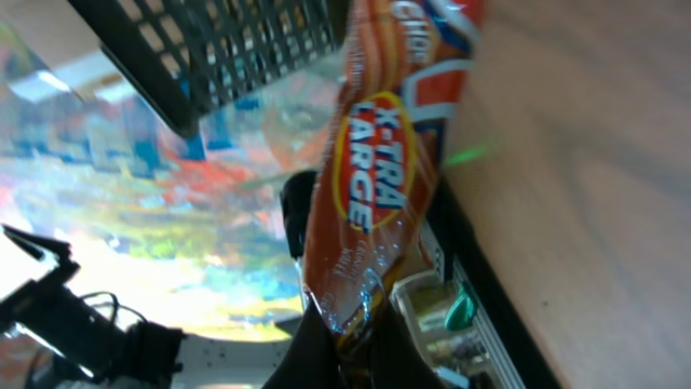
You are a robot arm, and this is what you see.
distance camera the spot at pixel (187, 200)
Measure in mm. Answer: Somewhere near 1121 millimeters.
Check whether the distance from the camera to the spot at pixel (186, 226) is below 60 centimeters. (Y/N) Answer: N.
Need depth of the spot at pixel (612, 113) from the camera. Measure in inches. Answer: Roughly 4.5 inches.
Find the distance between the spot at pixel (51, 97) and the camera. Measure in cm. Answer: Somewhere near 77.8 centimeters.
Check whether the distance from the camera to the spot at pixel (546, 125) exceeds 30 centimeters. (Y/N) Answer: N.
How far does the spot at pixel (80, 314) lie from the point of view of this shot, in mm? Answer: It's roughly 426 millimeters from the lens.
